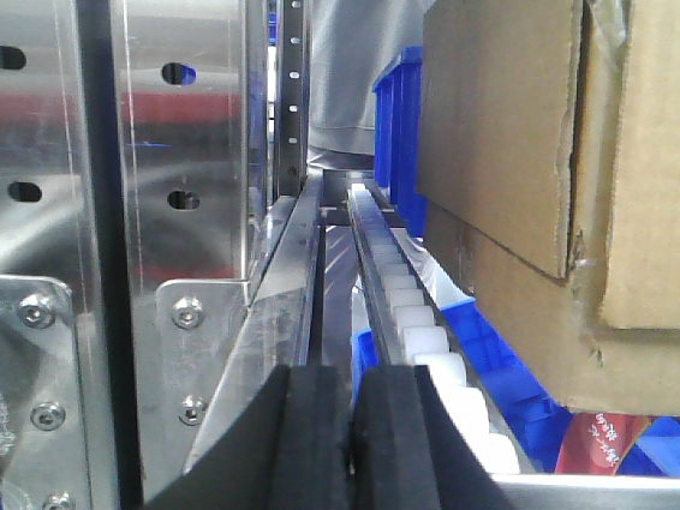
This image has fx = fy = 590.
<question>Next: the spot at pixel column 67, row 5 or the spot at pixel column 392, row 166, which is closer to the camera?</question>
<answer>Comparing the spot at pixel column 67, row 5 and the spot at pixel column 392, row 166, the smaller distance from the camera belongs to the spot at pixel column 67, row 5.</answer>
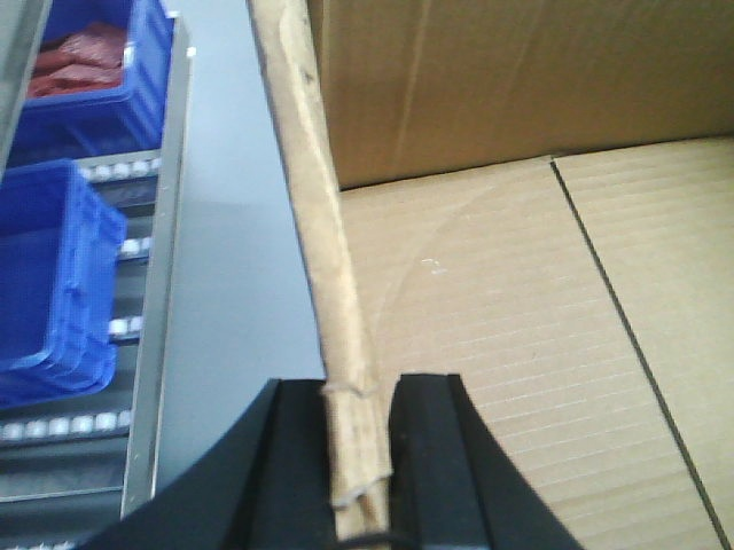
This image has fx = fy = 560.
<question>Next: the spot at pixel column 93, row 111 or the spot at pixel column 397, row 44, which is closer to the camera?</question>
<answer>Comparing the spot at pixel column 93, row 111 and the spot at pixel column 397, row 44, the smaller distance from the camera belongs to the spot at pixel column 397, row 44.</answer>
